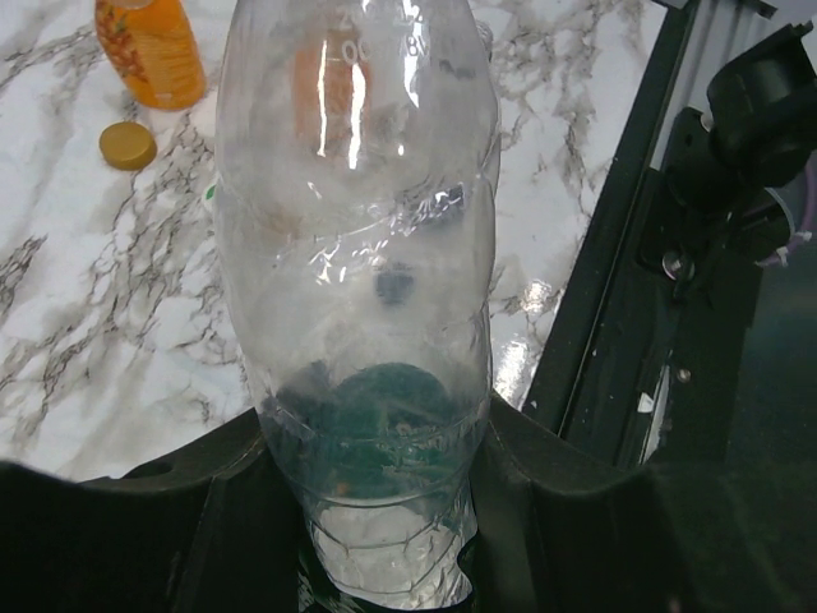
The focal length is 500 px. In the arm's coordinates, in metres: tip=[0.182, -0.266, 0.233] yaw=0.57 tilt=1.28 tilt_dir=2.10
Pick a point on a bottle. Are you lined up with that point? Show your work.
Bottle: at (358, 243)
Spot straight below the gripper: (390, 375)
Offset right in the image ≈ -0.012 m
Offset up in the image ≈ -0.002 m
Image right, in the arm's axes = (cos(yaw), sin(yaw)) = (cos(0.57), sin(0.57)) = (0.842, 0.540)
Image up, in the arm's axes = (-sin(yaw), cos(yaw)) = (-0.540, 0.842)
Move = offset right * image right + offset up * image up = -0.012 * (0.842, 0.540) + (-0.002) * (-0.540, 0.842) = (-0.009, -0.008) m
Goal = tip + move = (0.182, -0.266) + (-0.009, -0.008) = (0.173, -0.274) m
Length of the move = sqrt((-0.009)^2 + (-0.008)^2) = 0.012 m
Lined up (within 0.02 m)? 0.012 < 0.02, so yes
